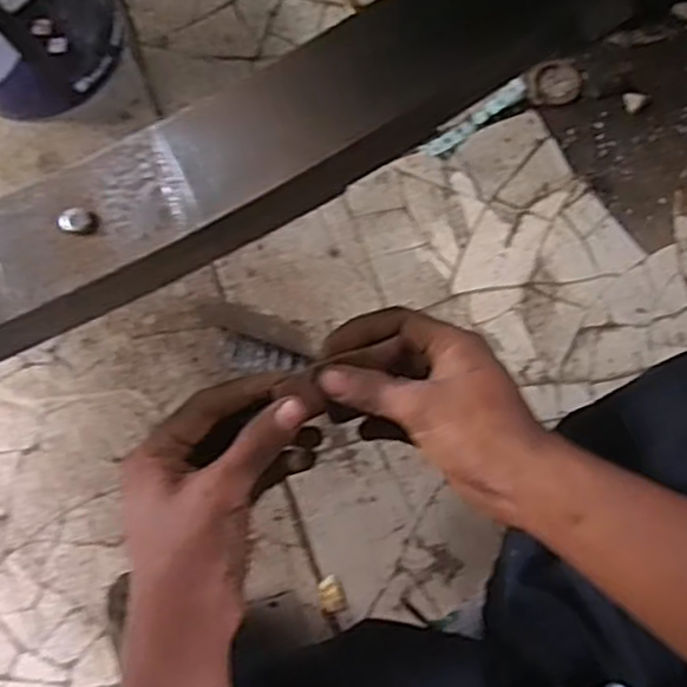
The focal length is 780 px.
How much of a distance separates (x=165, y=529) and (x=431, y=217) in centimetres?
34.3

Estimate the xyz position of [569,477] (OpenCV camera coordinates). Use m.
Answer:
(0.112, 0.066, 0.376)

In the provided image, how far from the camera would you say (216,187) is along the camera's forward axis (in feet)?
1.265

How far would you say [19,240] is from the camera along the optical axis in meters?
0.394

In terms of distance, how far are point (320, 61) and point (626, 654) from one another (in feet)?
1.136

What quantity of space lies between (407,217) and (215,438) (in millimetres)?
279

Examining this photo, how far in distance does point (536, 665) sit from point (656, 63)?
488 millimetres

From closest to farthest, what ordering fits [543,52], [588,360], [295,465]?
[543,52] < [295,465] < [588,360]

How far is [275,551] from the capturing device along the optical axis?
58.6 centimetres

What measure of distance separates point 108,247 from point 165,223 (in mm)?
30

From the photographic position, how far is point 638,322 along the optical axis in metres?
0.586

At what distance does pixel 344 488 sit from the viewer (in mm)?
591

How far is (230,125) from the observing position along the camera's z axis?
1.274 ft

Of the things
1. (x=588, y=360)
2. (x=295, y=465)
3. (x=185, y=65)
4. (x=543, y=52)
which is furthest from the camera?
(x=185, y=65)

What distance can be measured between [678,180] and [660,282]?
9.0 cm

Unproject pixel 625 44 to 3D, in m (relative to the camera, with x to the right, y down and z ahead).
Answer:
(0.241, -0.257, 0.642)

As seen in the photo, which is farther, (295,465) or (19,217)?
(295,465)

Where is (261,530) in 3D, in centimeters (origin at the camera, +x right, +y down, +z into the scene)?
(-5.9, 13.8, 59.2)

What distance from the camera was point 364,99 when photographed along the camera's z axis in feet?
1.255

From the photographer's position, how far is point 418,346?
0.443 meters

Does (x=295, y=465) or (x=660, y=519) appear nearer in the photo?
(x=660, y=519)

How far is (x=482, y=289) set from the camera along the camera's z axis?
61.1cm

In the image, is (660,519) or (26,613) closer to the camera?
(660,519)
